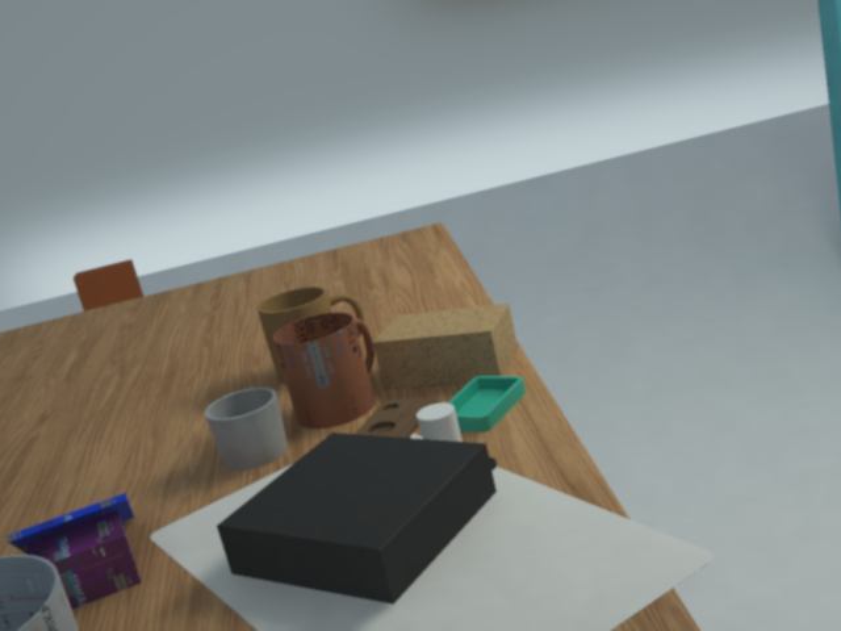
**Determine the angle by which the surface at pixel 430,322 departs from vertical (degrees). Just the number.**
90

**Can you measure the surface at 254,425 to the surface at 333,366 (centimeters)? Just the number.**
11.3

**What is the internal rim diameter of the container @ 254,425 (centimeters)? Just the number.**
7.1

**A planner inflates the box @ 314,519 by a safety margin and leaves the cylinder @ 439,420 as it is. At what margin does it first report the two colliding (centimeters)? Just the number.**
5.3

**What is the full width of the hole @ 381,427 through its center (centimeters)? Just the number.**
3.1

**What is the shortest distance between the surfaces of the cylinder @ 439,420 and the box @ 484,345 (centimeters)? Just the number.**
13.9

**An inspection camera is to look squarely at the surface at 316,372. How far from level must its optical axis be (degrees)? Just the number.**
0

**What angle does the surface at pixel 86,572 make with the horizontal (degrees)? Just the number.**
90

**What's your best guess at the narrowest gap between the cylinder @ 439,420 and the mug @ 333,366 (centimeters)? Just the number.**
13.1

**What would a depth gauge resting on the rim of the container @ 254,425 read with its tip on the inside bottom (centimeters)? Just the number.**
5.7

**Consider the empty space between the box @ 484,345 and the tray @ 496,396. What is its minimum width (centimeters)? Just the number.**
2.2

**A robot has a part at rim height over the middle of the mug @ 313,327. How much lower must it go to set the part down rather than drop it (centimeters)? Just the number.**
9.8

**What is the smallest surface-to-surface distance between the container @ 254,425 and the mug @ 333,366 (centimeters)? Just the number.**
3.0

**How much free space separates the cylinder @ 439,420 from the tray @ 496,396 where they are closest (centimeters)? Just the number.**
1.7

